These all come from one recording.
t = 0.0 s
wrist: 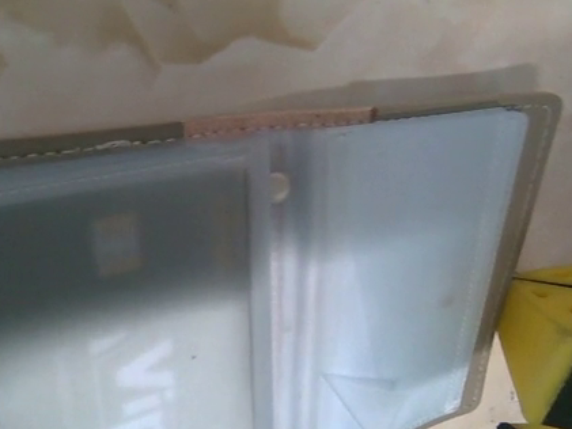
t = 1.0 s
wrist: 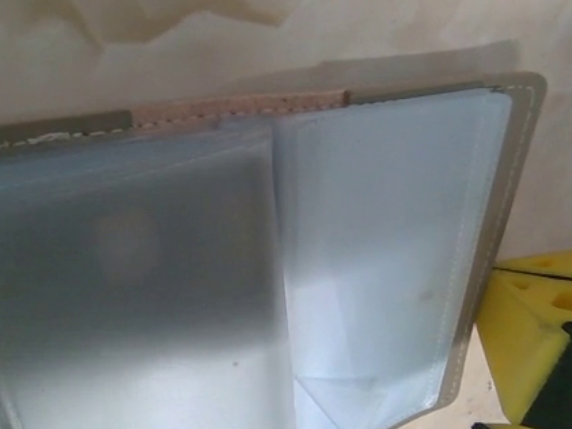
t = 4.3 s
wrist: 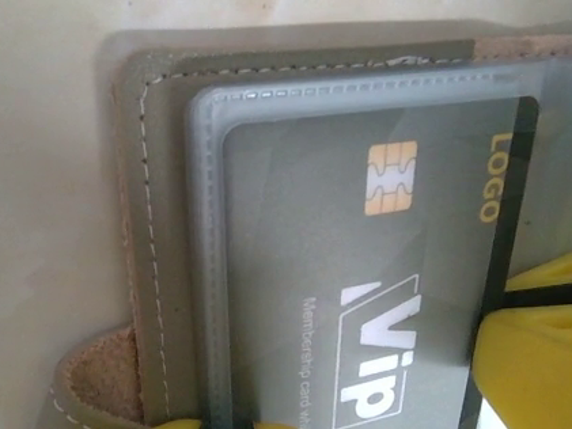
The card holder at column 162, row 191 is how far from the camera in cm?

7.5

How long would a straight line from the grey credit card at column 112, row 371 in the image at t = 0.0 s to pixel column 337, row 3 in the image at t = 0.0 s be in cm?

8.8

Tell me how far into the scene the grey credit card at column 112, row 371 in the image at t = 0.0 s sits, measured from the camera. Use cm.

10.1

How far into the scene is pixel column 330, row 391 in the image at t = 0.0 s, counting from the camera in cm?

13.6

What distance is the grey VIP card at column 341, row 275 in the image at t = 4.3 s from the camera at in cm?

8.7

